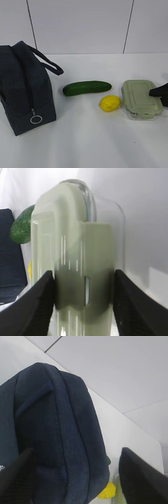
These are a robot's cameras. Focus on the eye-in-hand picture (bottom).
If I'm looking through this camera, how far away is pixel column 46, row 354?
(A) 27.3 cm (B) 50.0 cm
B
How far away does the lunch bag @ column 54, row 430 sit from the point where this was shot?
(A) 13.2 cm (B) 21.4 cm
B
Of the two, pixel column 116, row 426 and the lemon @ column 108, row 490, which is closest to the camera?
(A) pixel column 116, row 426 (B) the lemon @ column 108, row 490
B
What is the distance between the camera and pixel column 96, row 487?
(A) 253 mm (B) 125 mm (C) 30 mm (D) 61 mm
A
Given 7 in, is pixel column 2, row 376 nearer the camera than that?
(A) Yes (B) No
B
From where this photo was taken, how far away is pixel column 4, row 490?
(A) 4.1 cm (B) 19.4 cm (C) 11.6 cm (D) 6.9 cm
D
